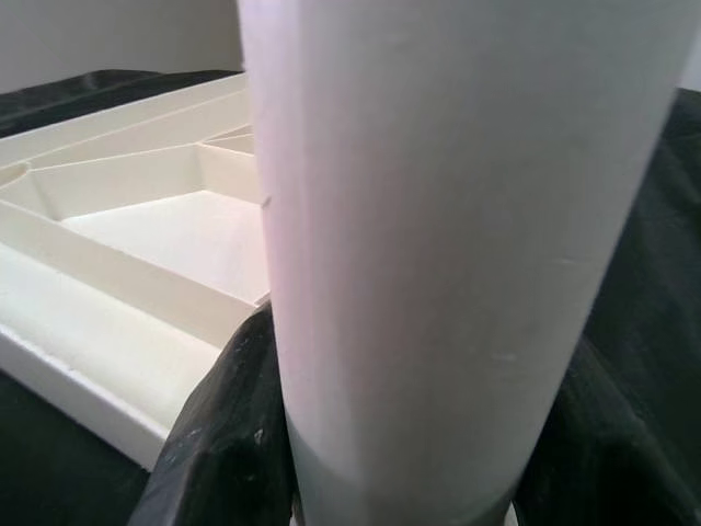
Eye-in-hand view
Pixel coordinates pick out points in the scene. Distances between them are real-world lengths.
The point at (464, 447) and the point at (471, 378) are 0.4 inches apart.
By my estimate, the point at (302, 449) is 2.4 inches from the camera.
By my estimate, the point at (564, 390) is 2.3 inches from the camera.
The distance from the point at (393, 391) to the point at (302, 449) is 0.7 inches.
The depth of the point at (393, 391) is 2.0 inches.
Seen from the camera, the point at (257, 375) lies at a depth of 2.5 inches.
The distance from the camera to the point at (464, 447) is 2.1 inches.
The camera sees the point at (471, 378) at a depth of 2.0 inches.
